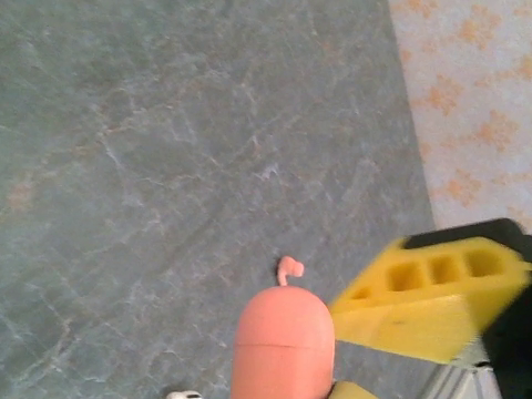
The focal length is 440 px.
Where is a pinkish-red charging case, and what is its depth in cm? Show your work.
Position in the image: (279, 341)
Opposite edges: (231, 390), (326, 398)
Size in pixels = √((326 - 231)² + (398 - 390)²) = 95 px
Physical size ≈ 1.9 cm
Distance = focal length · physical size / size in pixels = 440 · 1.9 / 95 = 8.8 cm
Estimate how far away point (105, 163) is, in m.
0.264
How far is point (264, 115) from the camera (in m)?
0.381
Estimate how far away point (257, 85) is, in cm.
37.6
